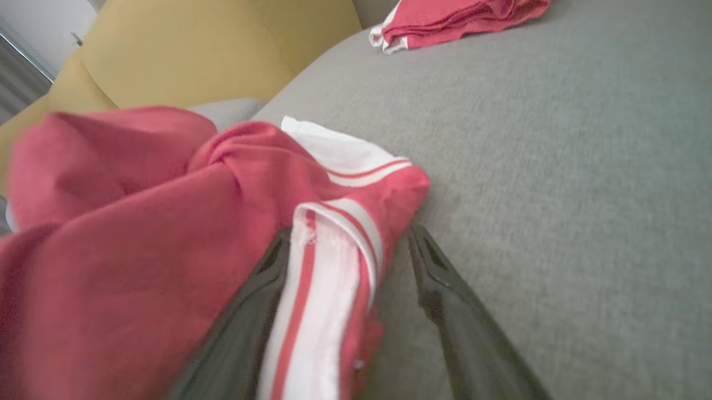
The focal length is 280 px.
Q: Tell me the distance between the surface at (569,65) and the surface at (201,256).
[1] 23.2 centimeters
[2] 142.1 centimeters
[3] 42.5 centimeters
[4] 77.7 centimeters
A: [1]
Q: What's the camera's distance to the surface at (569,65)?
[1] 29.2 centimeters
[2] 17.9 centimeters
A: [2]
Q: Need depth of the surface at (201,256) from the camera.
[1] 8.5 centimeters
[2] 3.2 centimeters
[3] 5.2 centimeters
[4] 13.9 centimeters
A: [1]
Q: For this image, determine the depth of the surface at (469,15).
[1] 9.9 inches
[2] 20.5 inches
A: [1]
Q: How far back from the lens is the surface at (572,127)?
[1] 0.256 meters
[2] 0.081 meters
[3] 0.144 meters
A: [3]
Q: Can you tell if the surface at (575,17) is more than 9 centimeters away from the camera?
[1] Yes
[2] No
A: [1]
